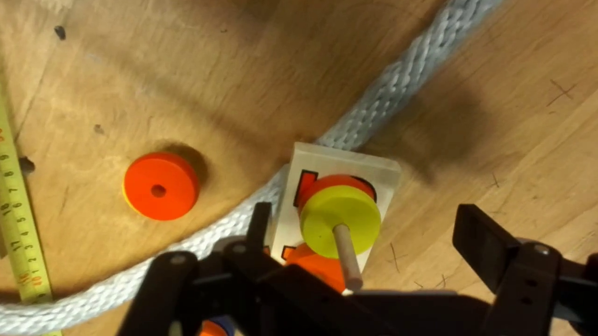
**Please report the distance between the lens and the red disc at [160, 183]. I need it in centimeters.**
I'd say 17.0 cm.

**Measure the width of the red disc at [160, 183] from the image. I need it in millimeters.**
36 mm or so.

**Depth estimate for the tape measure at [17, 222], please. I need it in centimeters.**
The camera is 19.4 cm from the tape measure at [17, 222].

